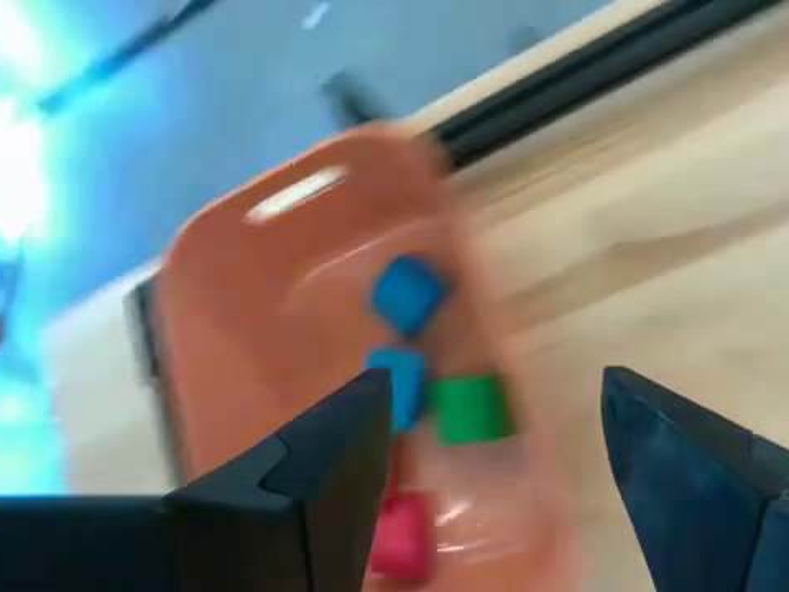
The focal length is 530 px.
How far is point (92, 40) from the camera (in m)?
1.74
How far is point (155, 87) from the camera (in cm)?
161.5
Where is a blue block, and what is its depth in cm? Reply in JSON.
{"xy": [411, 288], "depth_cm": 27.0}
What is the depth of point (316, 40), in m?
1.43
